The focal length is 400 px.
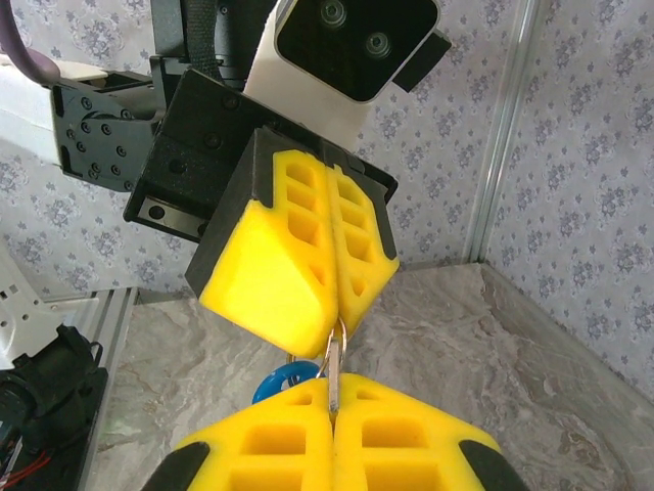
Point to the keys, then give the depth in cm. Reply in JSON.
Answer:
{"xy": [333, 358], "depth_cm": 8.7}

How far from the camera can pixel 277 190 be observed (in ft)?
0.360

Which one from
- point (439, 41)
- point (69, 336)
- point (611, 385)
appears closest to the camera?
point (439, 41)

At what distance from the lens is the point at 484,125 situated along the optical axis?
0.793 metres

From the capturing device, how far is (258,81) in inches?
5.89

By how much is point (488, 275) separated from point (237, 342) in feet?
1.737

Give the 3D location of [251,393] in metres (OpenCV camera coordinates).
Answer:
(-0.105, 0.203, 0.548)

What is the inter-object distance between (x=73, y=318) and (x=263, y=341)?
0.333 m

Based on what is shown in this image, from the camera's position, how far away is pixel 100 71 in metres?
0.263

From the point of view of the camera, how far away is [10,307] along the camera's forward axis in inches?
14.75

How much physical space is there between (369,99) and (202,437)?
0.121m

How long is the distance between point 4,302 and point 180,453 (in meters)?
0.417

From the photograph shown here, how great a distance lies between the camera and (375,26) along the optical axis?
12.6 cm

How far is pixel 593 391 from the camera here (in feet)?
1.871

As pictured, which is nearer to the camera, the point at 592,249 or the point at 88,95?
the point at 88,95

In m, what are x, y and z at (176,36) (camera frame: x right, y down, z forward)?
(-0.079, -0.108, 0.204)

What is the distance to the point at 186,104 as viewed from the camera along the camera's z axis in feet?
0.439

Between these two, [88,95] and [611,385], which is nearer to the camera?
[88,95]
